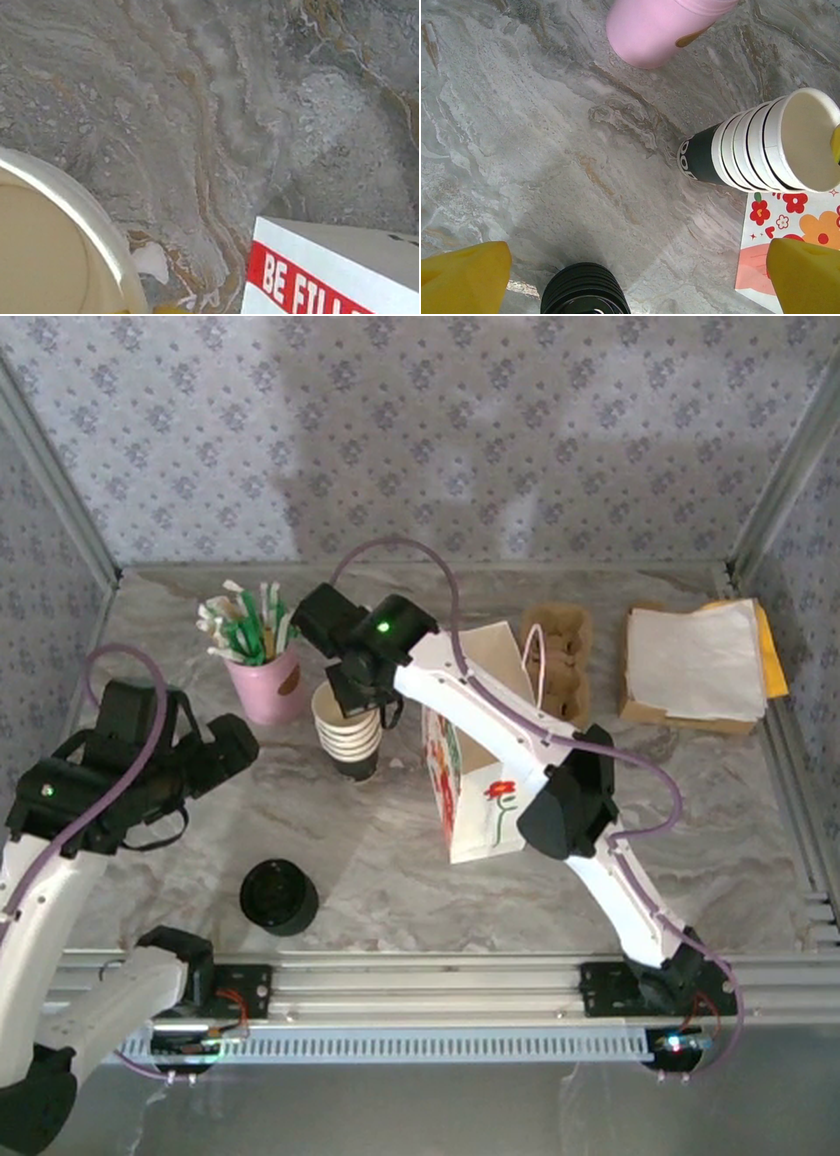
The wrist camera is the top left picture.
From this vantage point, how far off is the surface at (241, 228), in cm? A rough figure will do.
Roughly 27 cm.
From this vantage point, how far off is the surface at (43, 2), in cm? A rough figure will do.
Roughly 25 cm.
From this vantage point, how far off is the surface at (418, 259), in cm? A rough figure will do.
Roughly 20 cm.
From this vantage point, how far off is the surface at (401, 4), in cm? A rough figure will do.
Roughly 29 cm.
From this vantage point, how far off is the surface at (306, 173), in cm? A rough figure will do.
Roughly 28 cm.
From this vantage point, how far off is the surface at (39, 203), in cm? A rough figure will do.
Roughly 15 cm.
